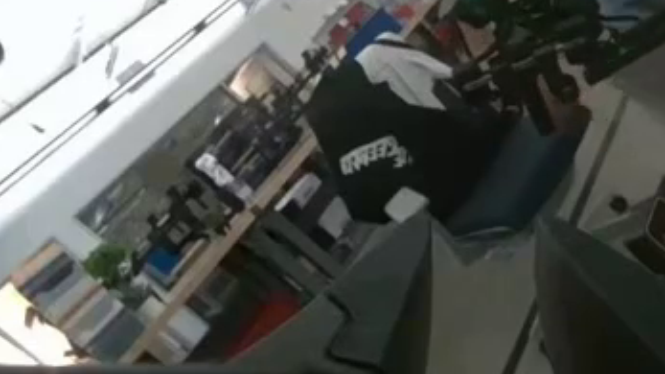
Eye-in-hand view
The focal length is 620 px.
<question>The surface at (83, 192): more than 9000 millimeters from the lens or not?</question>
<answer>nope</answer>
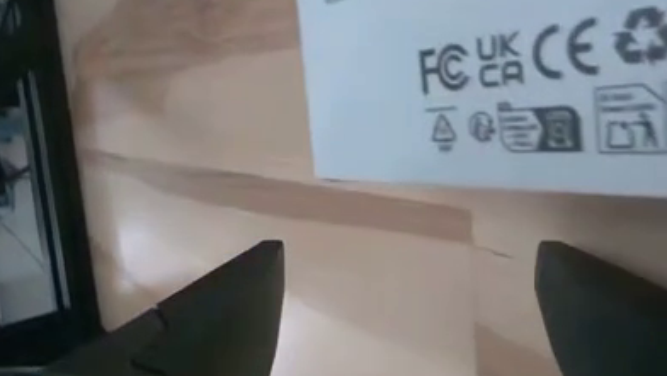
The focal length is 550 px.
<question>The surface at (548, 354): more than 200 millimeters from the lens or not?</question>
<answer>nope</answer>
